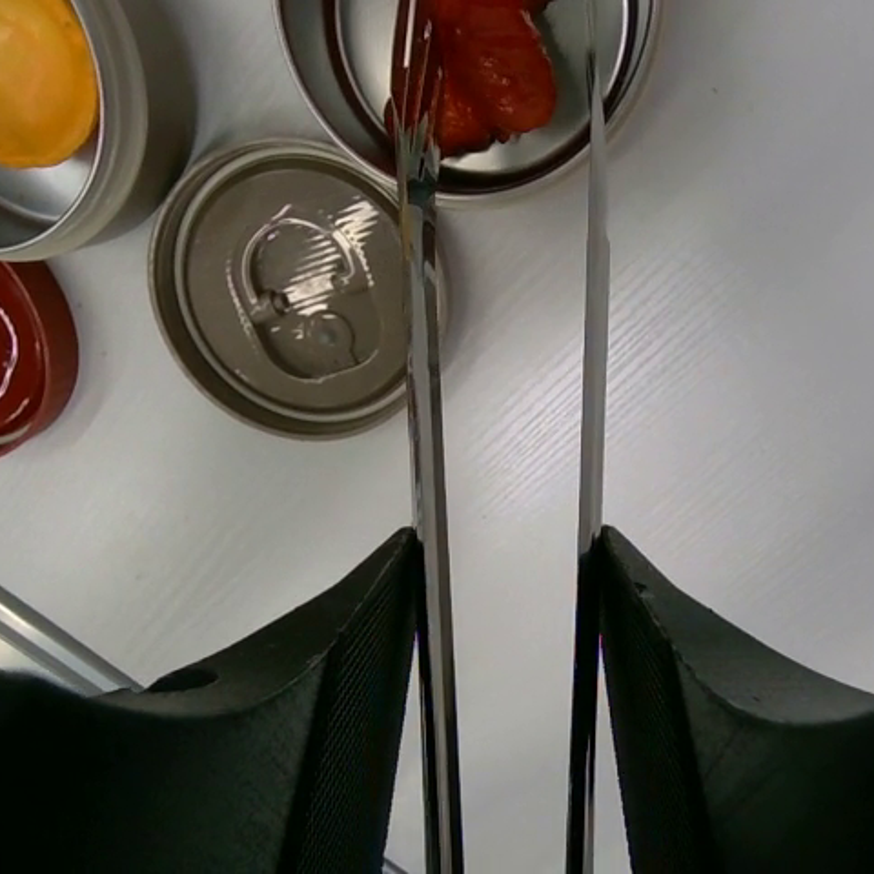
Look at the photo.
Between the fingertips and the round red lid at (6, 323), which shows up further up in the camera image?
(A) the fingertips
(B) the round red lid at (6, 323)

B

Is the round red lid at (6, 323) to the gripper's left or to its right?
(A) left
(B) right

A

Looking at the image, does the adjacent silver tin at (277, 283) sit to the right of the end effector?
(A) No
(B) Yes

A

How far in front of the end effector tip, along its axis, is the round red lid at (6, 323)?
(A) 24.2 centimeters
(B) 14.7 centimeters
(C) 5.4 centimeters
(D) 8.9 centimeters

B

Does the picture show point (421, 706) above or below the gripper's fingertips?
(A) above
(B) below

B

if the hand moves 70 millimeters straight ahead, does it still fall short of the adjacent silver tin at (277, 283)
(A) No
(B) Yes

B

